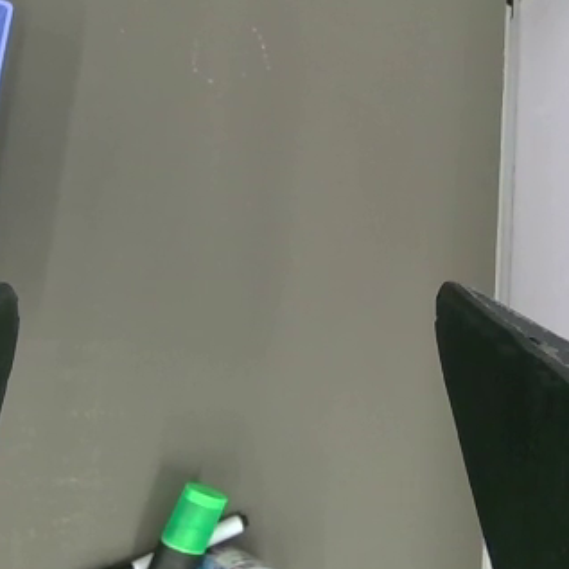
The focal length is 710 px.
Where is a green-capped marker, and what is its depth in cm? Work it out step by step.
Position in the image: (196, 516)
Edge pixels: (157, 550), (196, 568)
Apparent size = sqrt((196 - 157)^2 + (568 - 550)^2) = 43 px
Real size: about 2.4 cm
Depth = focal length * real size / apparent size = 710 * 2.4 / 43 = 39.6 cm
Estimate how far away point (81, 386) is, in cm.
39.0
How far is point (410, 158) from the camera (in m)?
0.500
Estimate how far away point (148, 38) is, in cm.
42.9
